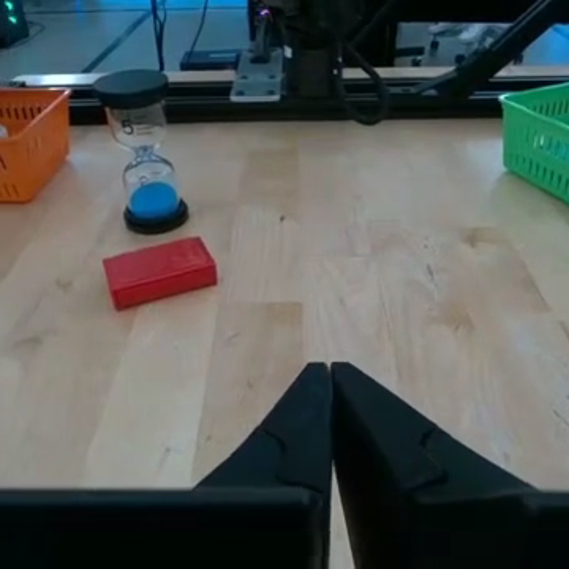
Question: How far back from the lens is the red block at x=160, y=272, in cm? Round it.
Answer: 30 cm

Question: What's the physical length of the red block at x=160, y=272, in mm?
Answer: 62 mm

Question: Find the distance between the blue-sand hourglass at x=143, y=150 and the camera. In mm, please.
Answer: 333 mm

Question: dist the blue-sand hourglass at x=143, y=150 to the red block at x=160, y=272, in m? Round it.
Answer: 0.09 m

